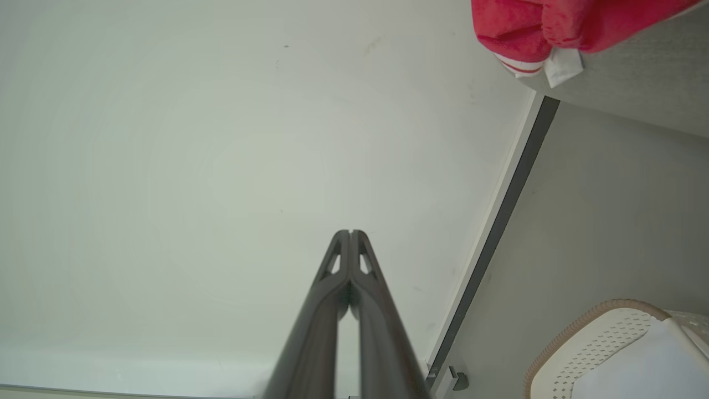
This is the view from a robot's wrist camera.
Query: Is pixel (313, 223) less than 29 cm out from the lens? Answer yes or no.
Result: no
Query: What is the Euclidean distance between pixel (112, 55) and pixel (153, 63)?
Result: approx. 7 cm
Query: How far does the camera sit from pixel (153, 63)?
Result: approx. 50 cm
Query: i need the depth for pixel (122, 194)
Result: approx. 62 cm
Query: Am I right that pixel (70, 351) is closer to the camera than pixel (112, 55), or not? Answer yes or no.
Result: no
